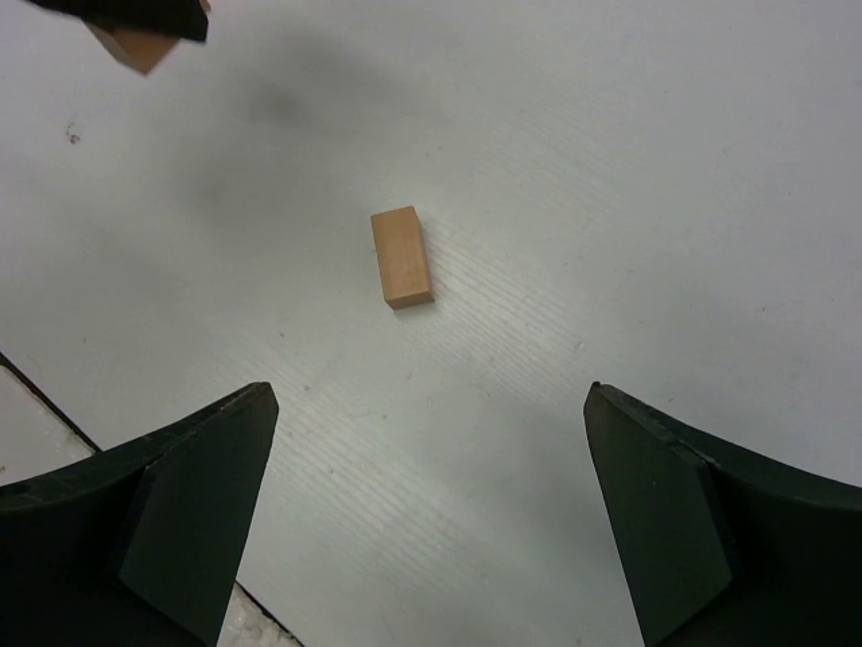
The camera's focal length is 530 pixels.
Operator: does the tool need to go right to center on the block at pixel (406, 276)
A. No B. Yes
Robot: A.
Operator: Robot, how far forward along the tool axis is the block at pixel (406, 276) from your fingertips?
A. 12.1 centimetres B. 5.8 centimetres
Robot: A.
